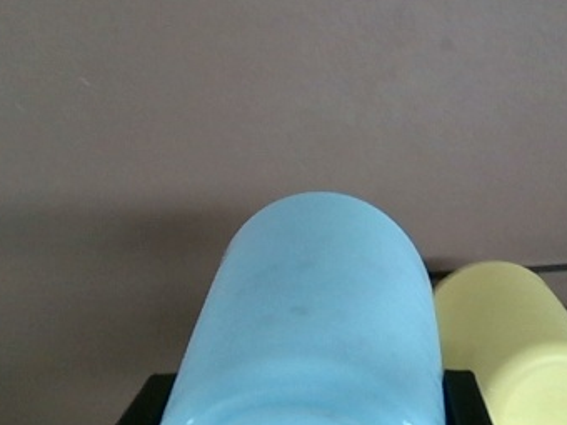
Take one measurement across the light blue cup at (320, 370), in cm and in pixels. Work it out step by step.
Physical size ≈ 5.4 cm
Edge pixels: (180, 370), (441, 370)
Size in pixels = 441 − 180 = 261 px
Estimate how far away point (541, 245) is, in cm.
42.1
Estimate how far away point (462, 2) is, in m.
0.406
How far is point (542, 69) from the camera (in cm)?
41.5
